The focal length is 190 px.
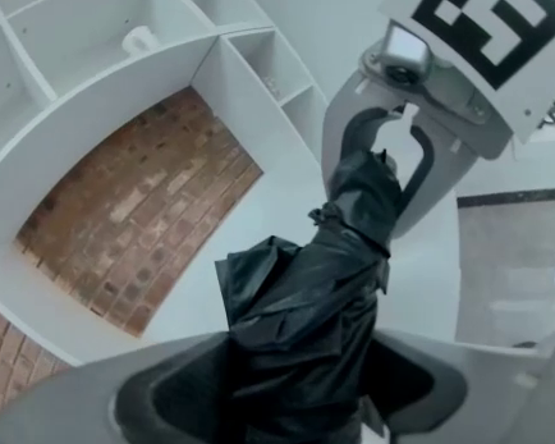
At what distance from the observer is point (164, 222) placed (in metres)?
0.57

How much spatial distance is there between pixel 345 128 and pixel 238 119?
0.56 meters

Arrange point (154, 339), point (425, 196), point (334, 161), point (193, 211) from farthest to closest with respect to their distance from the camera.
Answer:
point (193, 211) > point (154, 339) > point (334, 161) > point (425, 196)

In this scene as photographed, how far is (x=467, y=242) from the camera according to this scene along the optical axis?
835 mm

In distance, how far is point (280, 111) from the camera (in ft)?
1.66

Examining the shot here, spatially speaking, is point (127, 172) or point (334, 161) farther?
point (127, 172)

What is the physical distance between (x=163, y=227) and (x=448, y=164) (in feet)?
2.17

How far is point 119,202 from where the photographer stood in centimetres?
48.5

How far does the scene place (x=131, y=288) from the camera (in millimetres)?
482

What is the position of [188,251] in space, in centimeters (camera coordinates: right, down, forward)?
(-29.5, 9.4, 61.1)

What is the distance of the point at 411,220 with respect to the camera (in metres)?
0.13

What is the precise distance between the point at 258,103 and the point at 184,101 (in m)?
0.32

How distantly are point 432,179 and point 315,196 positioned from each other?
1.445ft

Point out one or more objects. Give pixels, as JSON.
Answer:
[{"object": "crumpled black fabric", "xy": [301, 348]}]

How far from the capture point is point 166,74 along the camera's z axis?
15.88 inches

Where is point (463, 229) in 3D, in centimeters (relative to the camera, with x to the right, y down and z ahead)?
(111.8, 2.5, 88.7)

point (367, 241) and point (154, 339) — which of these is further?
point (154, 339)

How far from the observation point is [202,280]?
1.764 feet
